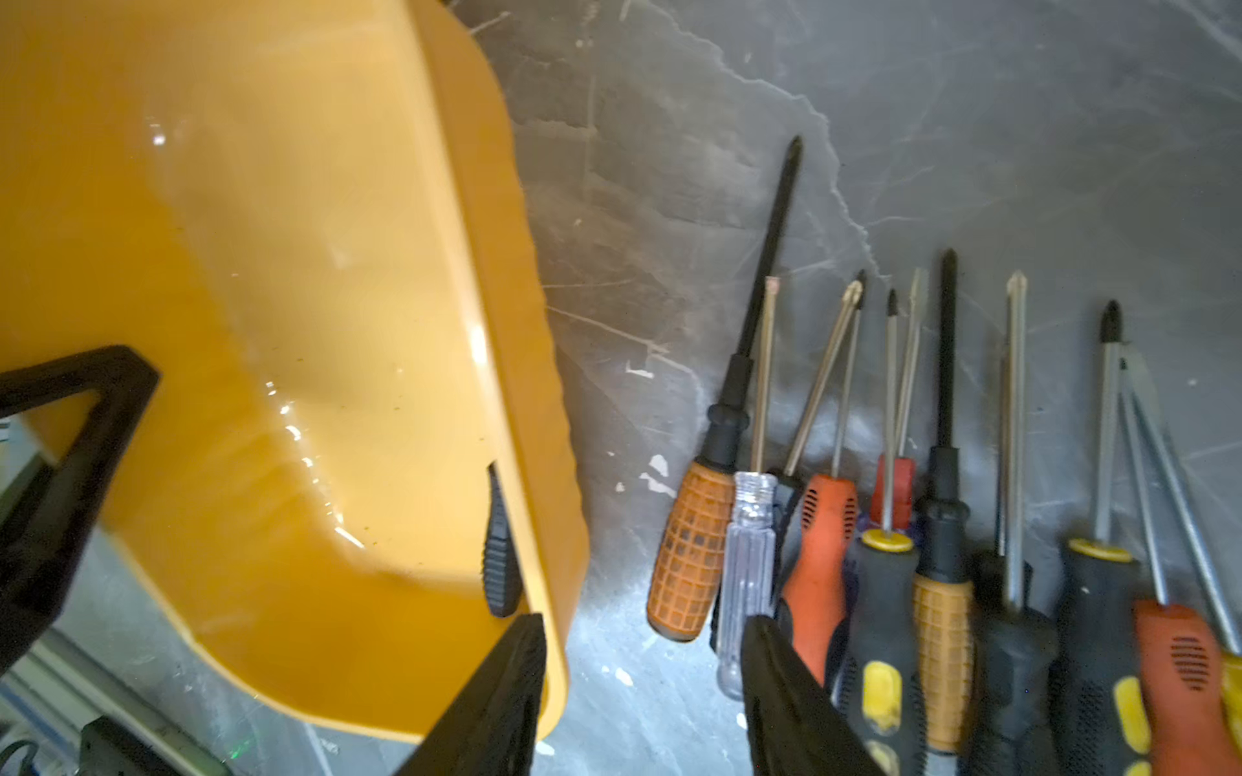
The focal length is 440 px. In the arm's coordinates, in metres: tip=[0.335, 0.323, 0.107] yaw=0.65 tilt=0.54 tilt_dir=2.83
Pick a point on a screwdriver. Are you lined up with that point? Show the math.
Screwdriver: pixel (692, 545)
Going straight down, the gripper lands at: (697, 527)
Error right in the image ≈ -0.001 m
Error up in the image ≈ -0.007 m
Image right, in the arm's axes = (cos(yaw), sin(yaw)) = (cos(0.65), sin(0.65)) = (0.796, 0.605)
Image up, in the arm's axes = (-sin(yaw), cos(yaw)) = (-0.605, 0.796)
Move = error right × image right + error up × image up = -0.001 × (0.796, 0.605) + (-0.007) × (-0.605, 0.796) = (0.003, -0.006) m
Target = tip + move = (0.335, 0.323) + (0.003, -0.006) = (0.338, 0.317) m
Distance to move = √(0.003² + (-0.006)²) = 0.007 m
Lined up (within 0.02 m)? 0.007 < 0.02, so yes
